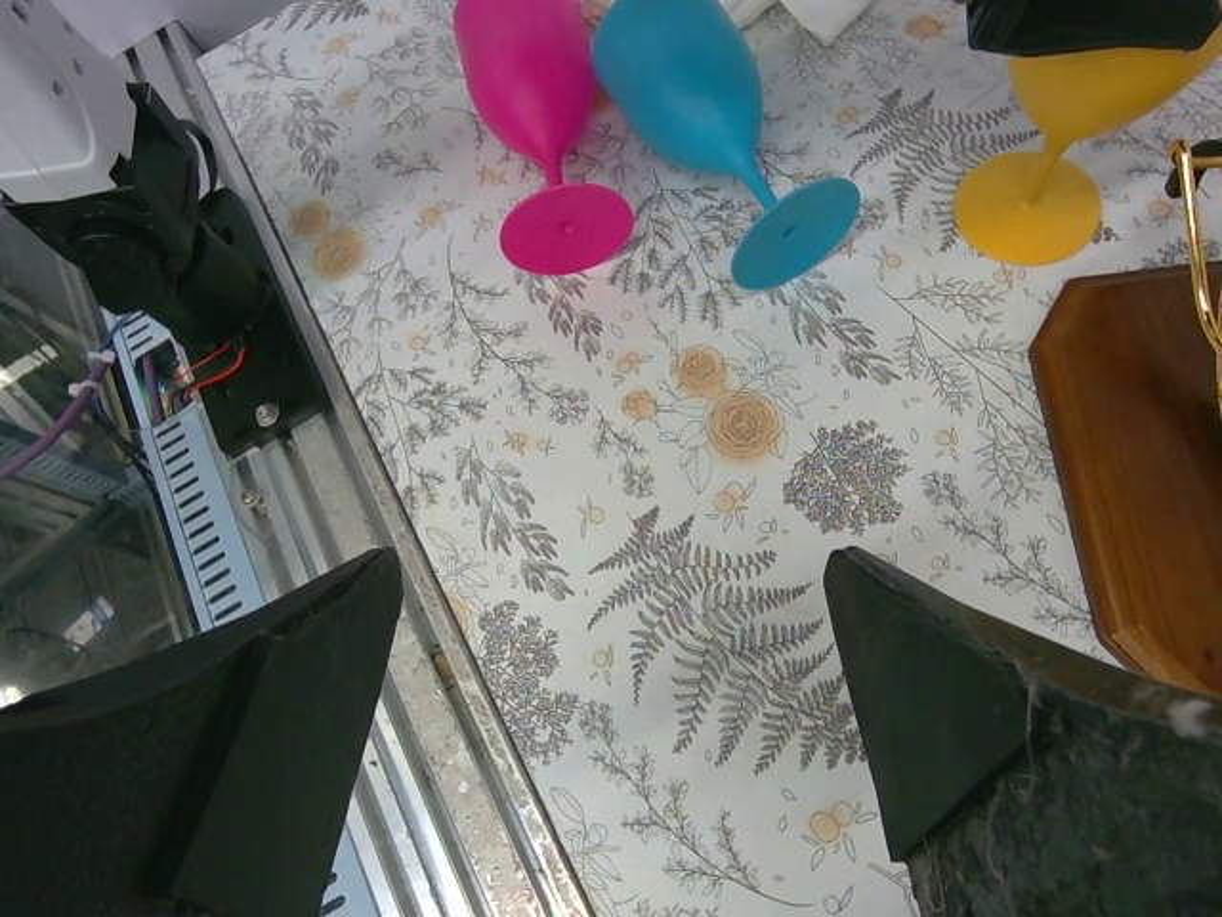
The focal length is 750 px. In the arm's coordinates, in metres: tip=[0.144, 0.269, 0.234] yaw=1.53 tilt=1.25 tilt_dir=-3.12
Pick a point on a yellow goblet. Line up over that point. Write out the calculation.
Yellow goblet: at (1028, 209)
Spot straight below the gripper: (710, 675)
Error right in the picture ~ 0.185 m
Error up in the picture ~ 0.240 m
Picture right, in the arm's axes = (cos(yaw), sin(yaw)) = (cos(1.53), sin(1.53)) = (0.041, 0.999)
Picture up, in the arm's axes = (-sin(yaw), cos(yaw)) = (-0.999, 0.041)
Move = error right * picture right + error up * picture up = 0.185 * (0.041, 0.999) + 0.240 * (-0.999, 0.041) = (-0.232, 0.195) m
Goal = tip + move = (0.144, 0.269) + (-0.232, 0.195) = (-0.088, 0.464) m
Length of the move = sqrt((-0.232)**2 + 0.195**2) = 0.303 m
Lined up already (within 0.02 m)? 0.303 >= 0.02, so no
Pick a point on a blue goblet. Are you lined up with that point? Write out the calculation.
Blue goblet: at (676, 67)
Spot straight below the gripper: (710, 675)
Error right in the picture ~ 0.004 m
Error up in the picture ~ 0.305 m
Picture right, in the arm's axes = (cos(yaw), sin(yaw)) = (cos(1.53), sin(1.53)) = (0.041, 0.999)
Picture up, in the arm's axes = (-sin(yaw), cos(yaw)) = (-0.999, 0.041)
Move = error right * picture right + error up * picture up = 0.004 * (0.041, 0.999) + 0.305 * (-0.999, 0.041) = (-0.305, 0.017) m
Goal = tip + move = (0.144, 0.269) + (-0.305, 0.017) = (-0.161, 0.286) m
Length of the move = sqrt((-0.305)**2 + 0.017**2) = 0.305 m
Lined up (within 0.02 m)? 0.305 >= 0.02, so no
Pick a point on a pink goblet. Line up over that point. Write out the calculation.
Pink goblet: at (524, 48)
Spot straight below the gripper: (710, 675)
Error right in the picture ~ -0.082 m
Error up in the picture ~ 0.336 m
Picture right, in the arm's axes = (cos(yaw), sin(yaw)) = (cos(1.53), sin(1.53)) = (0.041, 0.999)
Picture up, in the arm's axes = (-sin(yaw), cos(yaw)) = (-0.999, 0.041)
Move = error right * picture right + error up * picture up = -0.082 * (0.041, 0.999) + 0.336 * (-0.999, 0.041) = (-0.339, -0.068) m
Goal = tip + move = (0.144, 0.269) + (-0.339, -0.068) = (-0.195, 0.201) m
Length of the move = sqrt((-0.339)**2 + (-0.068)**2) = 0.346 m
Lined up already (within 0.02 m)? 0.346 >= 0.02, so no
